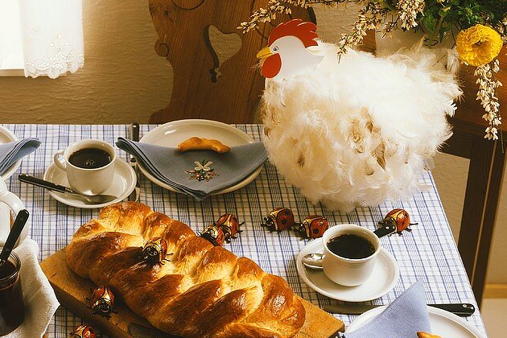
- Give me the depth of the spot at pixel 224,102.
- 2.35 metres.
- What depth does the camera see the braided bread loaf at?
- The depth is 1.61 metres.
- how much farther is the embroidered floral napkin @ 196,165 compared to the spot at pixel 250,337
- The gap is 0.42 metres.
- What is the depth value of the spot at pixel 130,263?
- Its depth is about 1.63 metres.
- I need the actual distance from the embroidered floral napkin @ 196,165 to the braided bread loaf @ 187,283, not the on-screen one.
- I get 0.36 metres.
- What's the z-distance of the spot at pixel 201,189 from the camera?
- 1.87 metres or so.
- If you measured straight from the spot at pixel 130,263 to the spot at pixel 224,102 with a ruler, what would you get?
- Straight line: 0.80 metres.
